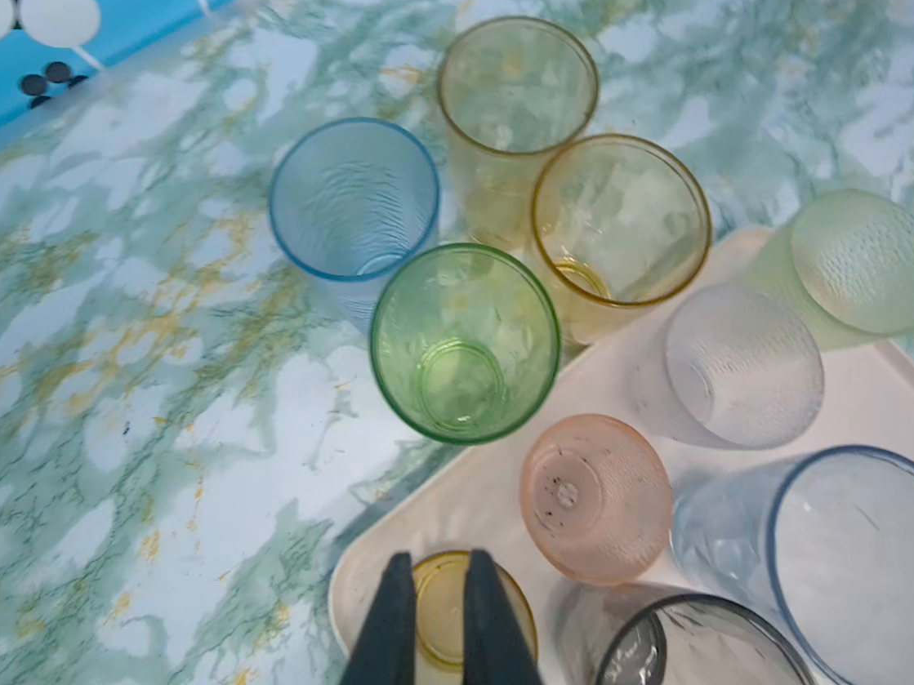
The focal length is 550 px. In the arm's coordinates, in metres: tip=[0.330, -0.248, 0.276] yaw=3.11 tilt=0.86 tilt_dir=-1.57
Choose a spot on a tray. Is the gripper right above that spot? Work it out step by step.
Tray: pixel (885, 406)
Where the gripper would land: (443, 529)
Gap right in the image ≈ 0.283 m
Gap up in the image ≈ 0.066 m
Image right, in the arm's axes = (cos(yaw), sin(yaw)) = (cos(3.11), sin(3.11)) = (-1.000, 0.032)
Image up, in the arm's axes = (-sin(yaw), cos(yaw)) = (-0.032, -1.000)
Move = gap right × image right + gap up × image up = 0.283 × (-1.000, 0.032) + 0.066 × (-0.032, -1.000) = (-0.285, -0.057) m
Goal = tip + move = (0.330, -0.248) + (-0.285, -0.057) = (0.045, -0.305) m
Length of the move = √((-0.285)² + (-0.057)²) = 0.291 m
Lined up (within 0.02 m)? 0.291 ≥ 0.02, so no
